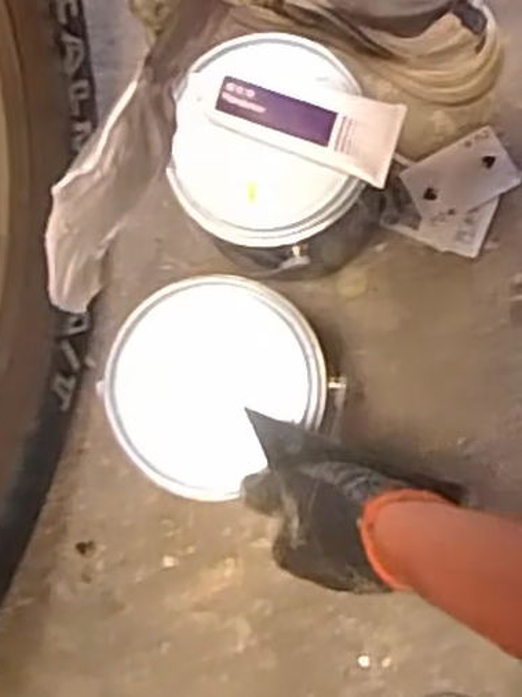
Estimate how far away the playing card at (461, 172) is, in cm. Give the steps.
Opposite edges: (412, 203), (508, 153)
Real size ≈ 9.0 cm
Apparent size = √((508 − 412)² + (203 − 153)²) = 108 px
Focal length ≈ 980 px
Depth = focal length × real size / apparent size = 980 × 9.0 / 108 = 81.7 cm
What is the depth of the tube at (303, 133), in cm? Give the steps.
Opposite edges: (193, 90), (396, 146)
Real size ≈ 14.0 cm
Apparent size = √((396 − 193)² + (146 − 90)²) = 211 px
Depth = focal length × real size / apparent size = 980 × 14.0 / 211 = 65.0 cm
